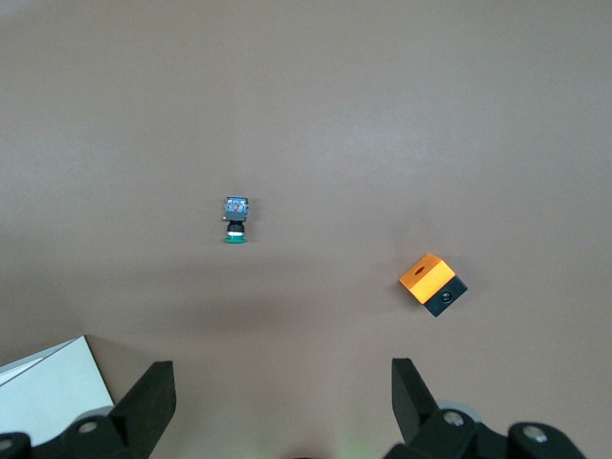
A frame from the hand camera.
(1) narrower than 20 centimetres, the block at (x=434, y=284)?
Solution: Yes.
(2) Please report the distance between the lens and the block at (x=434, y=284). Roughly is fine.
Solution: Roughly 59 centimetres.
